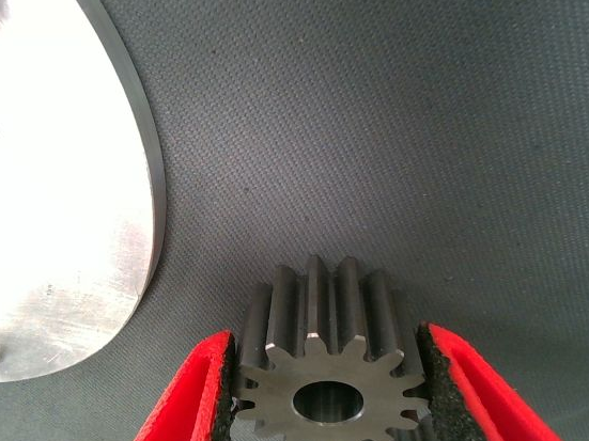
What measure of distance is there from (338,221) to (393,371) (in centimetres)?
3.3

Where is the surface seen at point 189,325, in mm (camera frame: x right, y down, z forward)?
(-28, 28, 108)

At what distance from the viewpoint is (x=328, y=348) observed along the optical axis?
0.077 meters

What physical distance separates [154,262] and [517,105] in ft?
0.264

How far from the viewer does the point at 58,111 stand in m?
0.073

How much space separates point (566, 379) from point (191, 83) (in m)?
0.123

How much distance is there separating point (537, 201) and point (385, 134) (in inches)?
1.41

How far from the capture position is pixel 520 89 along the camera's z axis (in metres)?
0.075

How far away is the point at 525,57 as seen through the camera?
0.072 m

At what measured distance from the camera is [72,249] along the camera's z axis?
8.8cm

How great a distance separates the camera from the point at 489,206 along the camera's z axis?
0.087 m

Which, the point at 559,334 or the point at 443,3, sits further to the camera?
the point at 559,334

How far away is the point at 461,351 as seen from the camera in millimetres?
78

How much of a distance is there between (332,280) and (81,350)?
69 mm

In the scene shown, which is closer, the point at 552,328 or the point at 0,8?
the point at 0,8

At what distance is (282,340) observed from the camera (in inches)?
3.06

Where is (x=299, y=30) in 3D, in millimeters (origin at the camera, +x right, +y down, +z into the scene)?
(1, -32, 72)

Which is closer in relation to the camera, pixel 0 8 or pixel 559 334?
pixel 0 8

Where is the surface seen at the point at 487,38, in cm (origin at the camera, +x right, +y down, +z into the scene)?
(3.3, -3.1, 7.1)

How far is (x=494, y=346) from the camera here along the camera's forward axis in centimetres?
10.8

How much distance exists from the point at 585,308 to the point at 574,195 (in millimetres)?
33
